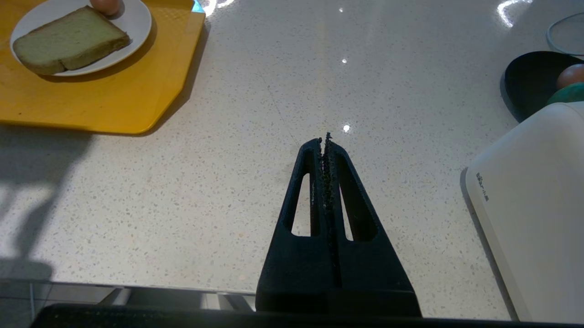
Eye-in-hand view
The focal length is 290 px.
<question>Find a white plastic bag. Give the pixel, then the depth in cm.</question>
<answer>can't see any white plastic bag</answer>
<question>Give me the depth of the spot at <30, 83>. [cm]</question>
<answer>40.8 centimeters</answer>
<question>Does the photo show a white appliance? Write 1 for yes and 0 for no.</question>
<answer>1</answer>
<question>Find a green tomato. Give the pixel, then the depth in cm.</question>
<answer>not in view</answer>
